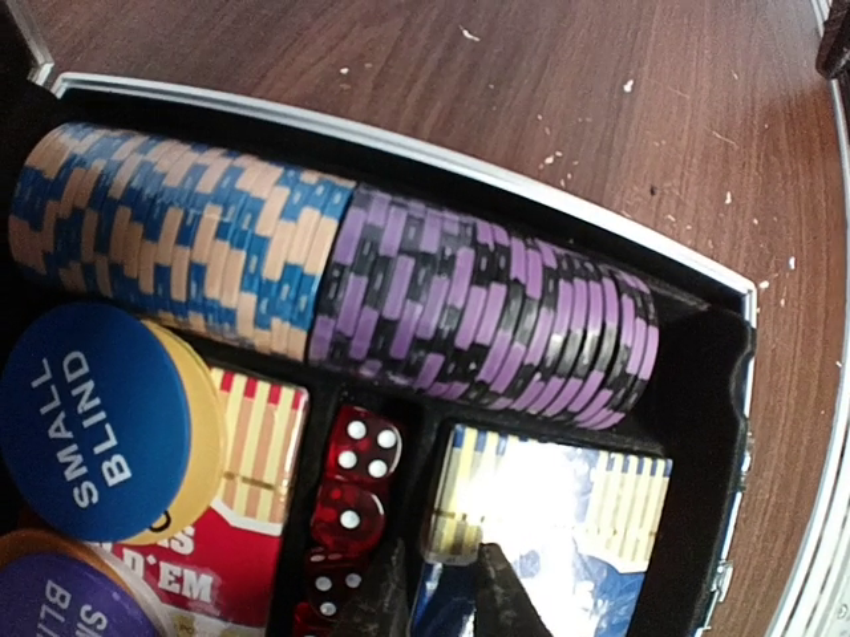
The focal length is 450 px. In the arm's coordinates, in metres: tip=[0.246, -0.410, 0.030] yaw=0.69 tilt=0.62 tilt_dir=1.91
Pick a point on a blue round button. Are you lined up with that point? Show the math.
Blue round button: at (96, 438)
Where the gripper would land, going straight down: (440, 562)
Offset right in the image ≈ -0.072 m
Offset up in the image ≈ 0.028 m
Image right, in the arm's axes = (cos(yaw), sin(yaw)) = (cos(0.69), sin(0.69)) = (0.771, 0.637)
Image up, in the arm's axes = (-sin(yaw), cos(yaw)) = (-0.637, 0.771)
Move = offset right × image right + offset up × image up = -0.072 × (0.771, 0.637) + 0.028 × (-0.637, 0.771) = (-0.073, -0.024) m
New position = tip + move = (0.246, -0.410) + (-0.073, -0.024) = (0.173, -0.434) m
Length of the move = √((-0.073)² + (-0.024)²) = 0.077 m
Lined up (within 0.02 m)? 0.077 ≥ 0.02, so no
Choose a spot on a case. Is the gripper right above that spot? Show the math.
Case: at (688, 421)
Where the gripper would land, going straight down: (440, 562)
Offset right in the image ≈ 0.072 m
Offset up in the image ≈ 0.030 m
Image right, in the arm's axes = (cos(yaw), sin(yaw)) = (cos(0.69), sin(0.69)) = (0.771, 0.637)
Image up, in the arm's axes = (-sin(yaw), cos(yaw)) = (-0.637, 0.771)
Move = offset right × image right + offset up × image up = 0.072 × (0.771, 0.637) + 0.030 × (-0.637, 0.771) = (0.036, 0.069) m
New position = tip + move = (0.246, -0.410) + (0.036, 0.069) = (0.282, -0.341) m
Length of the move = √(0.036² + 0.069²) = 0.078 m
Lined up (within 0.02 m)? 0.078 ≥ 0.02, so no
